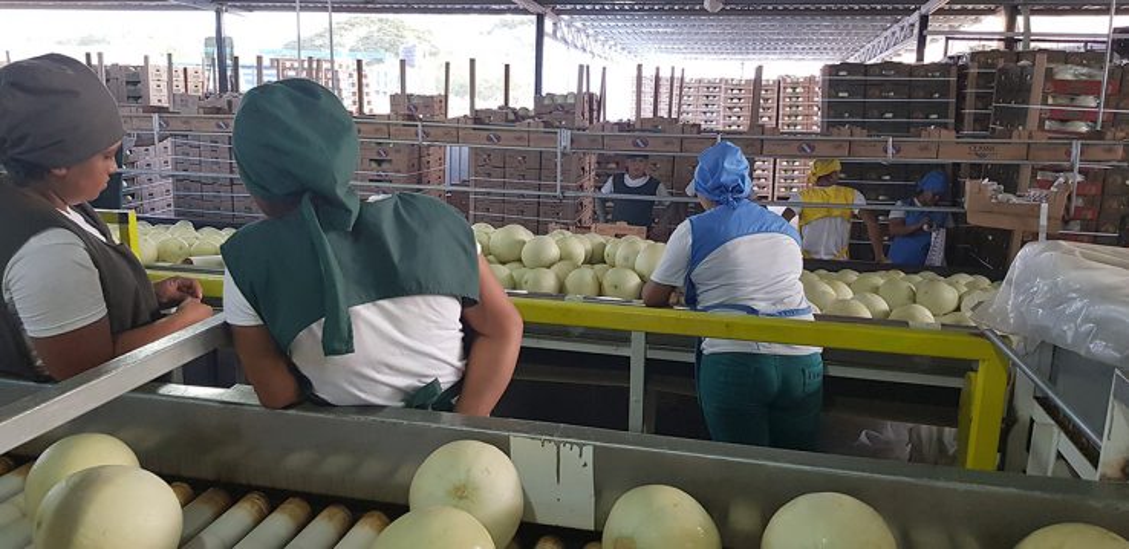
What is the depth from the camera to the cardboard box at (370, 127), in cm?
592.2
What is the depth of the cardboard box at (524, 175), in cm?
756.4
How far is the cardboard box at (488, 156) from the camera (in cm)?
784.8
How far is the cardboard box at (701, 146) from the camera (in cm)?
491.0
